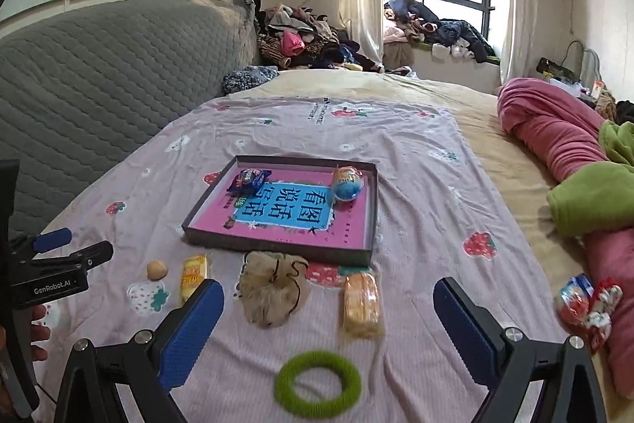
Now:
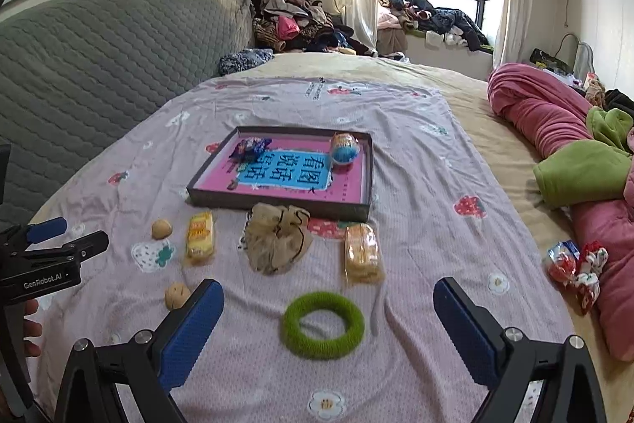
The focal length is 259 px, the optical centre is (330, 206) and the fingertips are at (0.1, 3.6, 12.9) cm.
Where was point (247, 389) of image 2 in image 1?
out of view
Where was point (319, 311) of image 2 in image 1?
[315, 370]
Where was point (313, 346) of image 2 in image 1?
[307, 406]
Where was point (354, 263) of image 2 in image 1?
[352, 320]
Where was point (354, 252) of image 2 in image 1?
[353, 308]
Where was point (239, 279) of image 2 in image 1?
[234, 330]
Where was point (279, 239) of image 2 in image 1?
[275, 290]
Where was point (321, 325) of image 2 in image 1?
[317, 384]
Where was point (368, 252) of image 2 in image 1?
[368, 307]
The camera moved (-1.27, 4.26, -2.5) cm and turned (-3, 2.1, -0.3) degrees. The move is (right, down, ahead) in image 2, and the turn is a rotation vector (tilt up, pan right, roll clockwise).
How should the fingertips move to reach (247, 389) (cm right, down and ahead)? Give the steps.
In image 1: out of view, so can't triangulate
Estimated depth: about 18.7 cm
Right of the camera: about -7.7 cm
Down from the camera: about 17.0 cm
Offset = (right, down, depth) - fingertips = (-7.7, 17.0, 18.7) - (0.1, 3.6, 12.9) = (-7.8, 13.4, 5.8) cm
Between the fingers? no
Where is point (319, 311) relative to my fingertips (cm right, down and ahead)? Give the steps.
In image 1: (315, 370)
Lens distortion: too large to triangulate
Estimated depth: about 25.9 cm
Right of the camera: about -1.2 cm
Down from the camera: about 11.2 cm
Offset = (right, down, depth) - fingertips = (-1.2, 11.2, 25.9) - (0.1, 3.6, 12.9) = (-1.3, 7.6, 13.0) cm
Between the fingers? no
